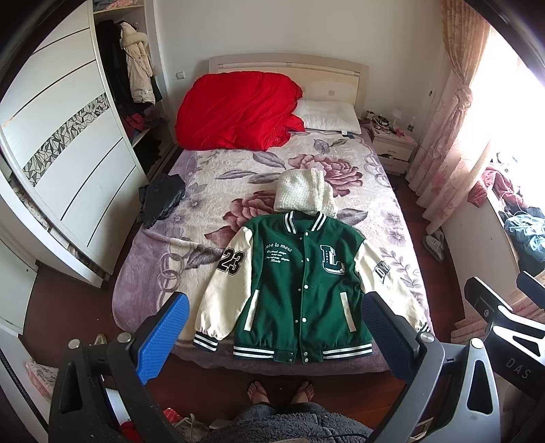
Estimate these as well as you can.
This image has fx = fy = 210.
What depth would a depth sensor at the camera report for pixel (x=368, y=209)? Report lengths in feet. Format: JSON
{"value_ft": 3.4}

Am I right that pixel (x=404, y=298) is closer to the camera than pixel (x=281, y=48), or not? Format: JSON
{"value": true}

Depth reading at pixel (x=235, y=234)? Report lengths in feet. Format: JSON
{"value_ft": 3.0}

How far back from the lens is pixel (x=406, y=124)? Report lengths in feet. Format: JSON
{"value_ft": 5.6}

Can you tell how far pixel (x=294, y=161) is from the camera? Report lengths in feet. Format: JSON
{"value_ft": 4.2}

